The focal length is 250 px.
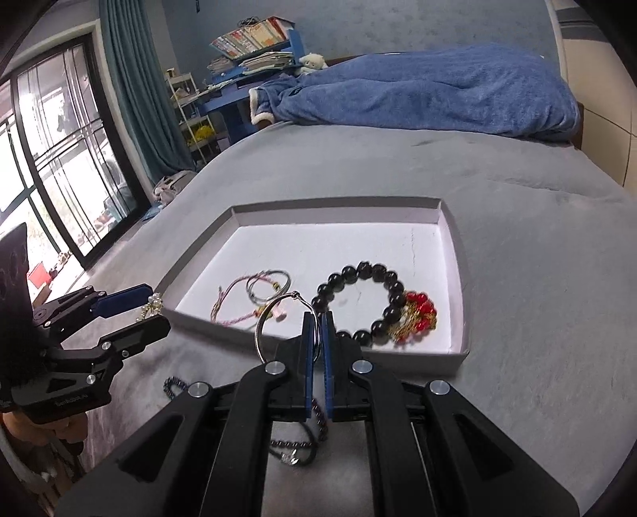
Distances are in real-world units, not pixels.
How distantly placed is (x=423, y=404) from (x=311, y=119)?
1.048 metres

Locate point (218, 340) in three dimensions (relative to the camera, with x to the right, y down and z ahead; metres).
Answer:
(-0.091, 0.075, 0.209)

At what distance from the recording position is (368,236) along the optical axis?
0.276 metres

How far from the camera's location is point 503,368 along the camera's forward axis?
129 mm

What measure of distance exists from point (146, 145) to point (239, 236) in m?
1.887

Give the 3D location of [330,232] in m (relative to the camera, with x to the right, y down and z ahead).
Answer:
(0.019, -0.034, 0.297)

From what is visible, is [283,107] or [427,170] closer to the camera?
[427,170]

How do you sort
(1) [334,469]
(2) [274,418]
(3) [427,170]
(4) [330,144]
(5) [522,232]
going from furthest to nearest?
1. (4) [330,144]
2. (3) [427,170]
3. (5) [522,232]
4. (1) [334,469]
5. (2) [274,418]

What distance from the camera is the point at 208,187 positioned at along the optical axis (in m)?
0.562

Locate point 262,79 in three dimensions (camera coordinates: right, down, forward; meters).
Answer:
(-0.315, -1.077, 1.133)

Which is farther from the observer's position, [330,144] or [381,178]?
[330,144]

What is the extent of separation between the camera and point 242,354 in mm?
194

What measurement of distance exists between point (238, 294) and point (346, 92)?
0.938m

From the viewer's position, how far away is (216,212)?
17.06 inches

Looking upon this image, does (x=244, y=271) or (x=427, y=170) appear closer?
(x=244, y=271)

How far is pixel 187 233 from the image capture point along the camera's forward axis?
15.66 inches

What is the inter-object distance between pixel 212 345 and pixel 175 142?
7.171 feet

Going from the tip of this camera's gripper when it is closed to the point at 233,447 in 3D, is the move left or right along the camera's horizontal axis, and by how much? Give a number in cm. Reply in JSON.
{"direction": "left", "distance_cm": 2.1}

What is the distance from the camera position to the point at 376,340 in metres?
0.177

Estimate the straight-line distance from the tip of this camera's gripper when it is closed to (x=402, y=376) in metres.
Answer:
0.077

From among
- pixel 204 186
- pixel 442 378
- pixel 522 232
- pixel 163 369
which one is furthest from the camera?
pixel 204 186

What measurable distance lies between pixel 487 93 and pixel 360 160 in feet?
2.084

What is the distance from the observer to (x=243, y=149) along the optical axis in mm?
721

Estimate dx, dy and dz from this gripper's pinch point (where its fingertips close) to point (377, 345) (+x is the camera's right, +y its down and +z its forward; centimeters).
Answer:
(4.6, 2.8, 4.5)

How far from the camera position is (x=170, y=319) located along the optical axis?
0.222 meters

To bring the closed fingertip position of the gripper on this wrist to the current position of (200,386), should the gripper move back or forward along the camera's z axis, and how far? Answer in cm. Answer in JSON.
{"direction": "back", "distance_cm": 6.4}

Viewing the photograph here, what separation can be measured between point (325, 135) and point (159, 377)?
31.47 inches
